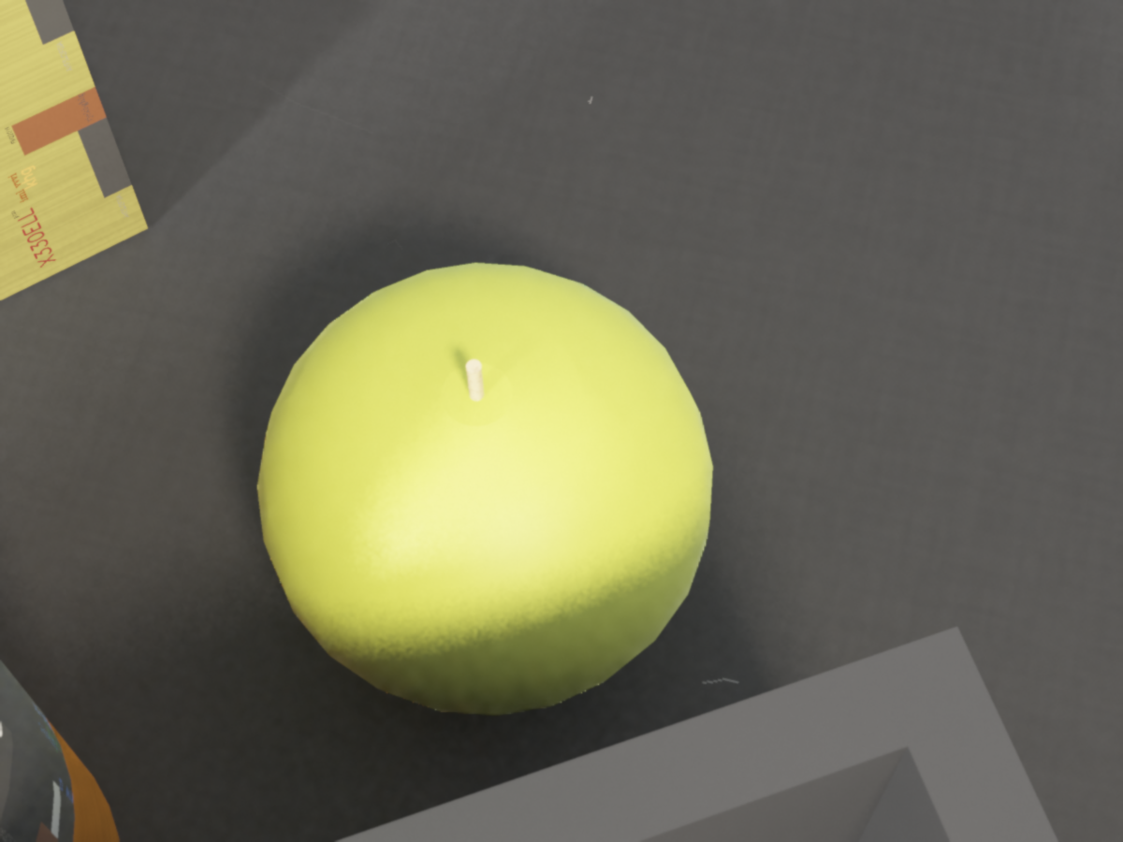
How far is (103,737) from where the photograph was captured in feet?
1.265

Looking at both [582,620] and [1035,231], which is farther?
[1035,231]

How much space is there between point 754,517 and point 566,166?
0.311 feet

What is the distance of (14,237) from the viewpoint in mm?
413

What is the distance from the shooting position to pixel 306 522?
0.337 metres

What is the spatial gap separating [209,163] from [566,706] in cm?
15.1

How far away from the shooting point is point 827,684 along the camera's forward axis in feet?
0.866

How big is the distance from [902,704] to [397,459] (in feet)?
0.339

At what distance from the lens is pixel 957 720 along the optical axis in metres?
0.262

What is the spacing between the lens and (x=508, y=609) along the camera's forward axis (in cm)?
32.9

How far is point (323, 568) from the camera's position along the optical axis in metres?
0.337

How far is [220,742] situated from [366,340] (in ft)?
0.308

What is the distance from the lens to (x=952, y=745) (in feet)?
0.853

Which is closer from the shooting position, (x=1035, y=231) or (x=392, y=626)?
(x=392, y=626)

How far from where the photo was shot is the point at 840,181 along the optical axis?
1.447 feet

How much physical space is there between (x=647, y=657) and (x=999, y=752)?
0.139m

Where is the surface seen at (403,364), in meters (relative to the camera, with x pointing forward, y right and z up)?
(0.336, -0.027, 0.010)

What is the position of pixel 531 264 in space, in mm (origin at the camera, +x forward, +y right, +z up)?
(432, -7, 34)

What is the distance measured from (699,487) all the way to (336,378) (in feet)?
0.220

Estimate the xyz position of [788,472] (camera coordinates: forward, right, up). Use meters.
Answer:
(0.409, 0.047, -0.011)

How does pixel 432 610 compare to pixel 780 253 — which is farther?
pixel 780 253
